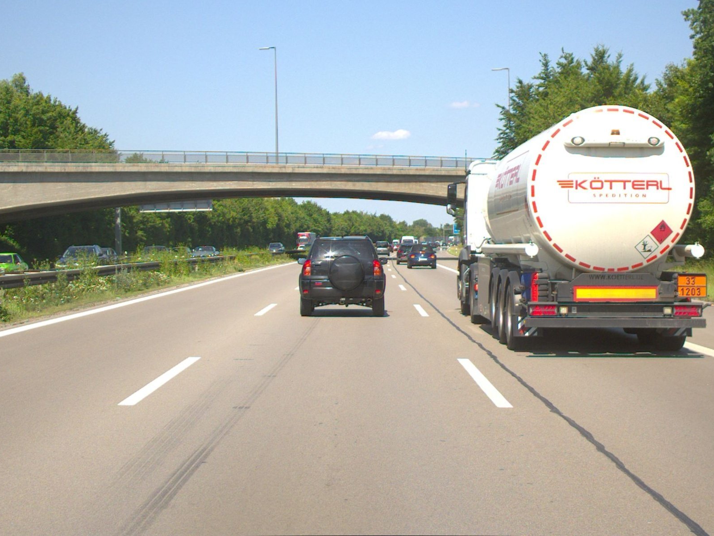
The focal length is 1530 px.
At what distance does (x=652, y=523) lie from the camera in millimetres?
8346

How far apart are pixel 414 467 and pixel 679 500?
1.99 metres

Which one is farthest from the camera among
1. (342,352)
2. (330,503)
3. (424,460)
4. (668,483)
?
(342,352)

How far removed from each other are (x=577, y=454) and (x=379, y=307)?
753 inches

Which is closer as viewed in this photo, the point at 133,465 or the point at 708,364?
the point at 133,465

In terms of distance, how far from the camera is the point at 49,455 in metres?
10.8

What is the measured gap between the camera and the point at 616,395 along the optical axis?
15.4m

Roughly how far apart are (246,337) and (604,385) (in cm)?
858

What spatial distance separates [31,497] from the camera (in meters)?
9.07

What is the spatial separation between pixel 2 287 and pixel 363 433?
69.8 feet

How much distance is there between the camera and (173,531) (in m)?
7.94

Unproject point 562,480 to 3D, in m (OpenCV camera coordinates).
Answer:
(1.32, 1.36, 9.88)

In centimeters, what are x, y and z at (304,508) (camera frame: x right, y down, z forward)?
(-30, 138, 885)

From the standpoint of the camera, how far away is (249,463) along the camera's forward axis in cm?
1049

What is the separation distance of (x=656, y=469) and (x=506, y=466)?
1.03 metres

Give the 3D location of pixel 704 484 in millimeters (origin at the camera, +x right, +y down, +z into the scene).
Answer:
(2216, 1369, 9723)

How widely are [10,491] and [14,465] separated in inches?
43.6

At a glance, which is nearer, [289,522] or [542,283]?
[289,522]

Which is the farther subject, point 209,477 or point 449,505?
point 209,477

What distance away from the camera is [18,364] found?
729 inches

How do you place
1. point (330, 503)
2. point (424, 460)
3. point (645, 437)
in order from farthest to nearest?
point (645, 437) > point (424, 460) > point (330, 503)

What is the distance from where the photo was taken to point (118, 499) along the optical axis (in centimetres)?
894

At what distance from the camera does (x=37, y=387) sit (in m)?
15.7
